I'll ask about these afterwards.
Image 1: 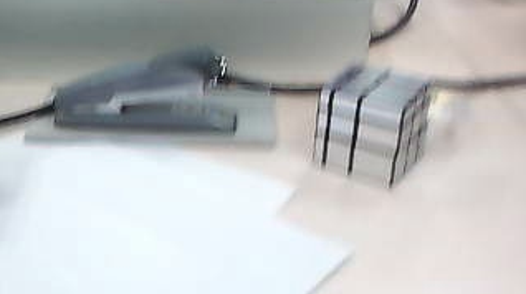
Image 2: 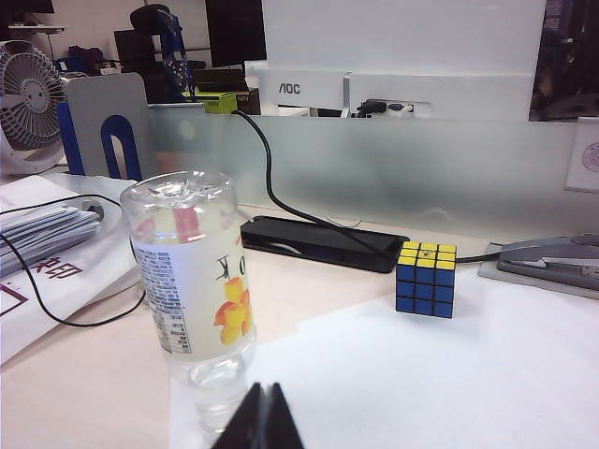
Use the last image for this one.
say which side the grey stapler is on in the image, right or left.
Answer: right
